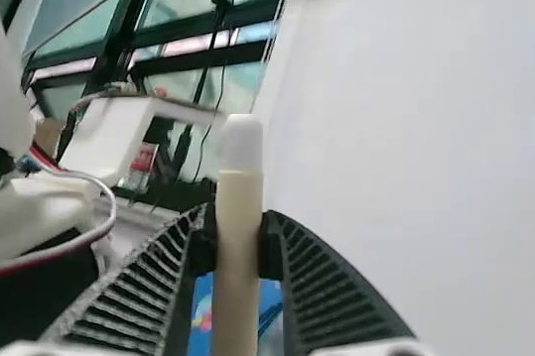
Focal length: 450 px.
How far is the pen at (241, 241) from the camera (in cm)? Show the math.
True span ~ 1.1 cm
Endpoints: (217, 241), (257, 242)
Span in pixels = sqrt((257 - 217)**2 + (242 - 241)**2) = 40 px
Depth = focal length * true span / span in pixels = 450 * 1.1 / 40 = 12.4 cm
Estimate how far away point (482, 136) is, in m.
0.496
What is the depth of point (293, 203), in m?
0.639
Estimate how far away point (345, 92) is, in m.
0.652
